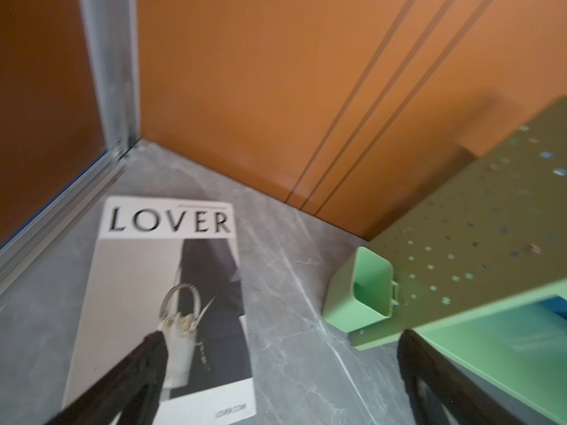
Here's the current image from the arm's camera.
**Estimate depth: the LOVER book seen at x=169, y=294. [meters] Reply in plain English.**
In this image, the depth of the LOVER book seen at x=169, y=294 is roughly 0.289m.

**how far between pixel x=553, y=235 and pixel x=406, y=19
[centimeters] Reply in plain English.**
distance from pixel x=553, y=235 to pixel x=406, y=19 is roughly 26.2cm

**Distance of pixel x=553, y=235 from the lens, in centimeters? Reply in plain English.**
The z-distance from the camera to pixel x=553, y=235 is 20.4cm.

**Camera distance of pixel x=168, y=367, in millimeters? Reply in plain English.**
Pixel x=168, y=367 has a depth from the camera of 252mm.

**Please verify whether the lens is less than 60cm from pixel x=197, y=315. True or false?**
True.

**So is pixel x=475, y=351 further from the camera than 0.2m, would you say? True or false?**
True.

